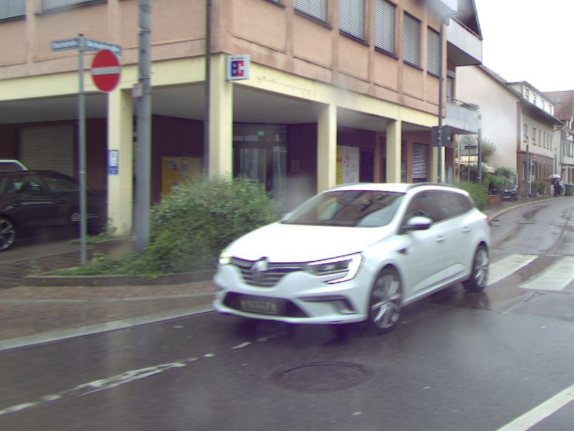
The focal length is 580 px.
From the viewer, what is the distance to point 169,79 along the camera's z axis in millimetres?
11607

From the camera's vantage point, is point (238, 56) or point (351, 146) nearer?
point (238, 56)

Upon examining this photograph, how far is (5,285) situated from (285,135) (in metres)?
12.4

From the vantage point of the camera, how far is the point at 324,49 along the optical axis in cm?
1396

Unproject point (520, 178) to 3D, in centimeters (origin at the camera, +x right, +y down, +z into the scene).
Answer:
(1831, -276, 4393)

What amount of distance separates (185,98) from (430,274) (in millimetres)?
9470

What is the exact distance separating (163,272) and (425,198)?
3.90m

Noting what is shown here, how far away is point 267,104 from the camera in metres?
15.2

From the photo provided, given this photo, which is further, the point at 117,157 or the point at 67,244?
the point at 117,157

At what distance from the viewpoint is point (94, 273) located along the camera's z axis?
27.8 feet

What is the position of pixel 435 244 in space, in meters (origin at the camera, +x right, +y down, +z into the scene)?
(1.74, 0.33, 6.73)

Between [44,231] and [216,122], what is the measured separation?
5.16m

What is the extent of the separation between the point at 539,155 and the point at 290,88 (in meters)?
44.7

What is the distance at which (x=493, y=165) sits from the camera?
3785 centimetres

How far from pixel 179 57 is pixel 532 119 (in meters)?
43.4

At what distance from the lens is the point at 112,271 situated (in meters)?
8.49

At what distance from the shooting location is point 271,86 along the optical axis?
12280 mm

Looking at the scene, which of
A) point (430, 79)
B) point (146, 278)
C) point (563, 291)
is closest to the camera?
point (563, 291)

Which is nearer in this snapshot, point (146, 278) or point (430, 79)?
point (146, 278)

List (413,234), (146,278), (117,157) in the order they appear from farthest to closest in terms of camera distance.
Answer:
(117,157), (146,278), (413,234)

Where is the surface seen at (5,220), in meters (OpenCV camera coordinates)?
(-5.26, 0.06, 11.85)

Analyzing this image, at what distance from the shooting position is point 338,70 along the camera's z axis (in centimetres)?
1443

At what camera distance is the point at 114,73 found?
330 inches
